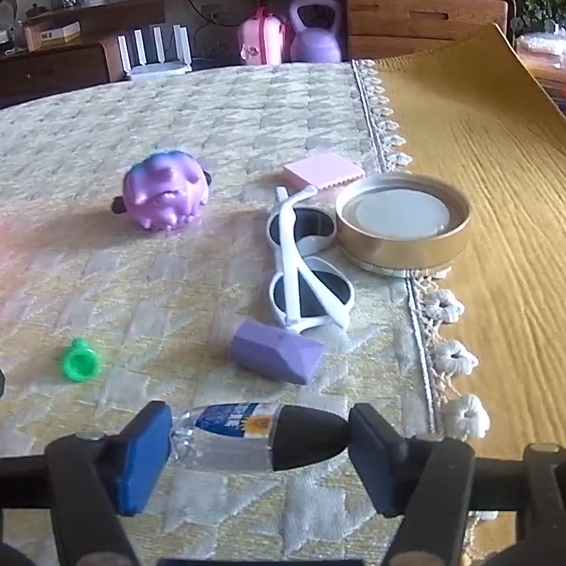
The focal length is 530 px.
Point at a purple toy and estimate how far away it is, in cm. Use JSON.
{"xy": [168, 184], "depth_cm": 30.2}
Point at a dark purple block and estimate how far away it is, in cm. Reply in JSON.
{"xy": [271, 352], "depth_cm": 22.0}
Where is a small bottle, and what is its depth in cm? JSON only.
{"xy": [236, 435], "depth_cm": 13.7}
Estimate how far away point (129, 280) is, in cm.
29.6
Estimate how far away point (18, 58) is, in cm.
173.5
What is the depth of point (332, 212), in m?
0.327
